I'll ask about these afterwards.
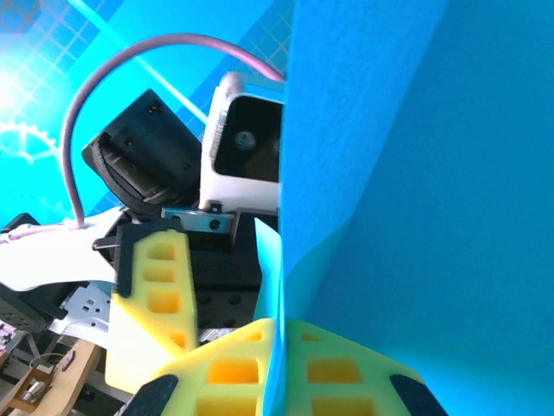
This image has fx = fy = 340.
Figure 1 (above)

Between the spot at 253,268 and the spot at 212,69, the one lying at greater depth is the spot at 212,69.
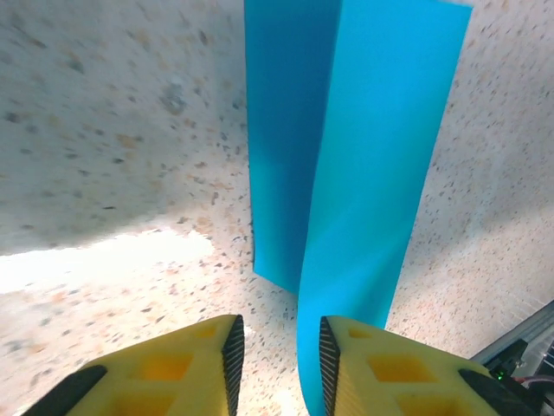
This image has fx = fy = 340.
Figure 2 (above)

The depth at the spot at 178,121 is 4.1 inches.
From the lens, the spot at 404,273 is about 8.7 inches away.
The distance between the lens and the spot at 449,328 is 12.2 inches.
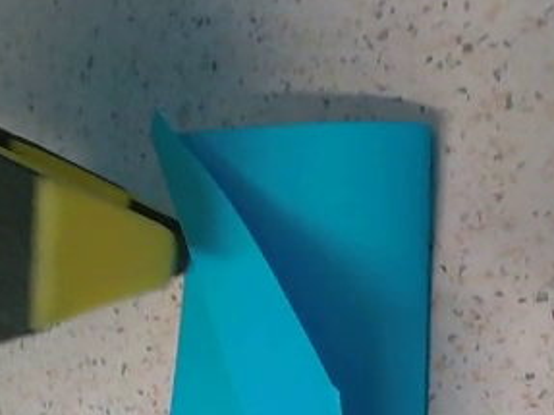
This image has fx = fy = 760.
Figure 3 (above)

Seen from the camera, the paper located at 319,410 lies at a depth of 7.3 inches.
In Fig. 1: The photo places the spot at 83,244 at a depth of 12.3 inches.
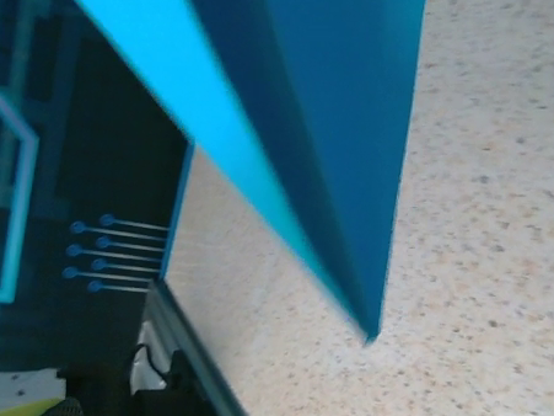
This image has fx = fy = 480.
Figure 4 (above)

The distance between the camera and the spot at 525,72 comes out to 9.3 inches.
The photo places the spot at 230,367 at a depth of 18.9 inches.
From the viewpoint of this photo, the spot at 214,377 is 20.3 inches away.
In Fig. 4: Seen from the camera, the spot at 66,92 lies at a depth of 28.0 inches.
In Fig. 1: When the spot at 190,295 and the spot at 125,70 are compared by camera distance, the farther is the spot at 125,70.
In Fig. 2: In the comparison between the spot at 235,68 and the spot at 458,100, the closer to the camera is the spot at 235,68.
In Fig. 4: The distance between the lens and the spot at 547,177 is 8.4 inches.
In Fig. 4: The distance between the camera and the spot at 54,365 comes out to 30.8 inches.
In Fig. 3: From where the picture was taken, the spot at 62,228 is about 7.0 inches away.
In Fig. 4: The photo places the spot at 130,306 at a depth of 32.1 inches.
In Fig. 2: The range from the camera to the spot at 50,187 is 3.6 inches.
